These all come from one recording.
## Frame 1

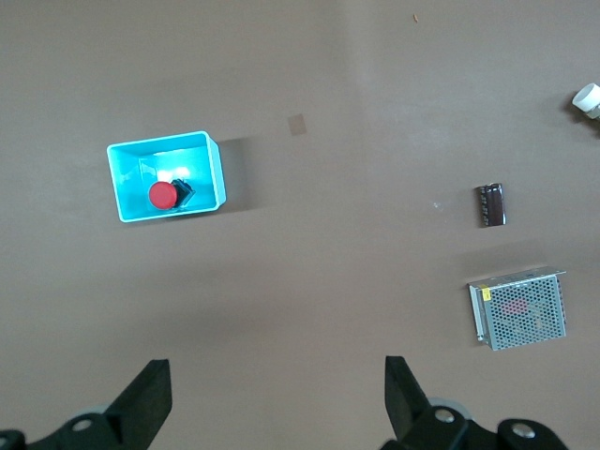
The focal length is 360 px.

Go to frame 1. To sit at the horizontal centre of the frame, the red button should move right.
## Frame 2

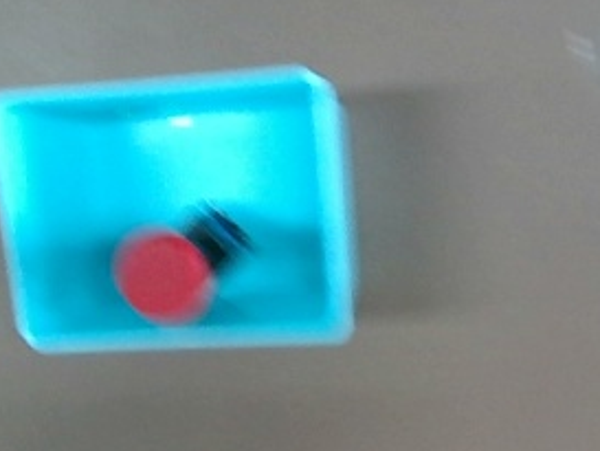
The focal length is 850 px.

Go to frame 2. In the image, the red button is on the left.
